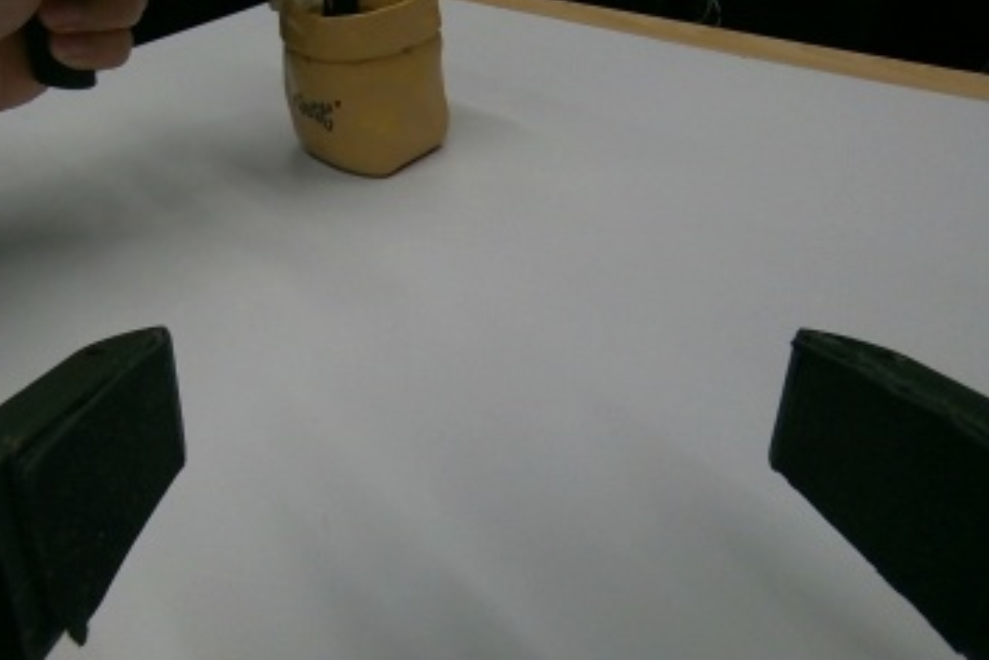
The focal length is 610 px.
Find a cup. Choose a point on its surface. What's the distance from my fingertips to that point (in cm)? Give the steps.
Where the fingertips would meet: at (468, 359), depth ≈ 11.2 cm
Cup: at (370, 85), depth ≈ 27.1 cm
Forward = object depth − fingertip depth = 27.1 − 11.2 = 15.9 cm
Right of the fingertips ≈ -3.1 cm
Down from the fingertips ≈ -11.3 cm
Total distance = √(forward² + right² + down²) = √(15.9² + (-3.1)² + (-11.3)²) = 19.8 cm
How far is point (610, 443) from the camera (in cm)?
17.6
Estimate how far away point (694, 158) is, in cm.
28.8
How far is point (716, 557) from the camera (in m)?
0.15
